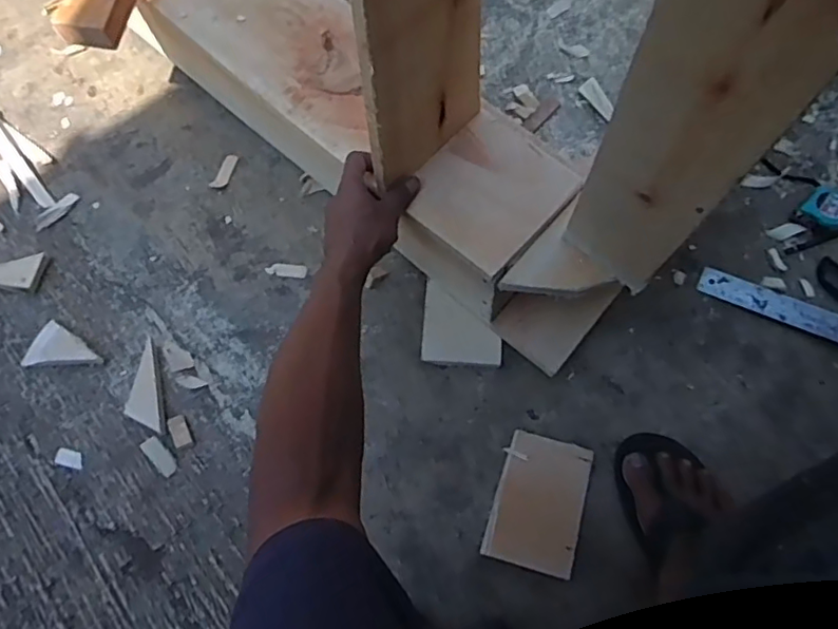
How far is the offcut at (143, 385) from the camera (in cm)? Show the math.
Edge pixels: (148, 336), (159, 434)
Actual size ~ 12.3 cm
Size in pixels = sqrt((159 - 148)**2 + (434 - 336)**2) = 99 px
Focal length ~ 590 px
Depth = focal length * actual size / size in pixels = 590 * 12.3 / 99 = 73.3 cm
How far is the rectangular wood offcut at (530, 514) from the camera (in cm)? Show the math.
Edge pixels: (556, 440), (524, 568)
Actual size ~ 15.6 cm
Size in pixels = sqrt((556 - 524)**2 + (568 - 440)**2) = 132 px
Depth = focal length * actual size / size in pixels = 590 * 15.6 / 132 = 69.7 cm
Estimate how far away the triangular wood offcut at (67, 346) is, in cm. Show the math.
Edge pixels: (20, 363), (103, 359)
Actual size ~ 10.5 cm
Size in pixels = sqrt((103 - 20)**2 + (363 - 359)**2) = 83 px
Depth = focal length * actual size / size in pixels = 590 * 10.5 / 83 = 74.6 cm
